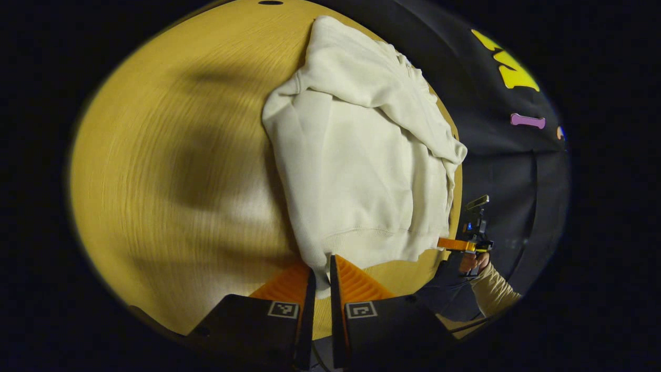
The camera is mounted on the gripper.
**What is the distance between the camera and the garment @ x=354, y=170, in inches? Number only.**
5.7

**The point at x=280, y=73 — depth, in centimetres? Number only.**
11.3

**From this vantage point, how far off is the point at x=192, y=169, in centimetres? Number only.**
8.0

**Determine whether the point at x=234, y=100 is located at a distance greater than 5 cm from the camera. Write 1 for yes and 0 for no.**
1

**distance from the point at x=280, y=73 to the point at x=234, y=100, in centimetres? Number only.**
5.3

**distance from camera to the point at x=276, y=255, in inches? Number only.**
4.5

